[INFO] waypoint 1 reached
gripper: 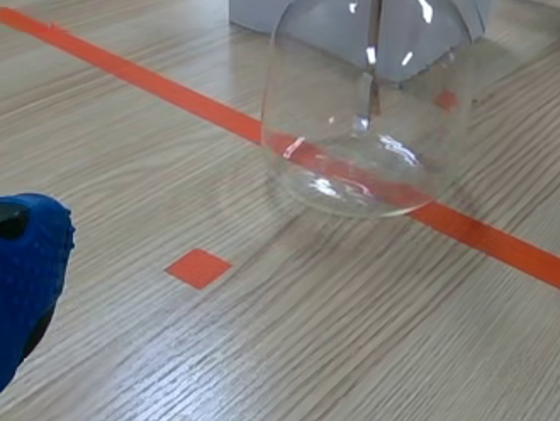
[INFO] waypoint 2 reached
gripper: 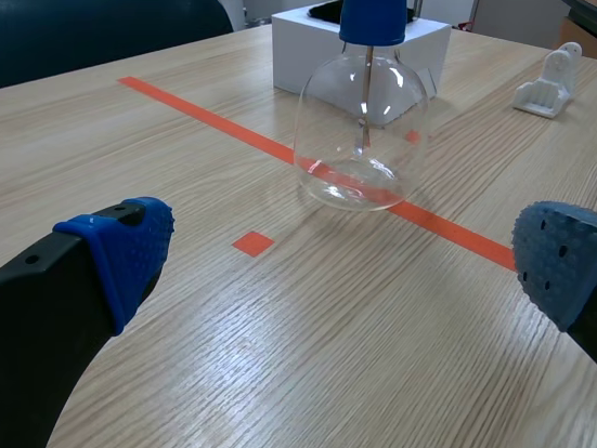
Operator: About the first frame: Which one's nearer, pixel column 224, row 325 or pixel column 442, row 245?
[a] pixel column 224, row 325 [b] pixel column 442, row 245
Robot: a
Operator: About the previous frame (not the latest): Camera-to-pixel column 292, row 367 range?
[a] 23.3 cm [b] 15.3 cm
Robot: a
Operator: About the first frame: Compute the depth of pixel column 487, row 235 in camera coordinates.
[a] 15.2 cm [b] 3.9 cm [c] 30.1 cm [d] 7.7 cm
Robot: c
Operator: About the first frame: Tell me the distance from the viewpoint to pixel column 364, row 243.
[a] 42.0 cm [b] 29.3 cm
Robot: b
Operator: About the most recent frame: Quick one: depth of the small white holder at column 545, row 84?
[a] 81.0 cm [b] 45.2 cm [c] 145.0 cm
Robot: b
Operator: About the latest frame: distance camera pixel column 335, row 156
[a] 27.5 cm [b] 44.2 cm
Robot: a
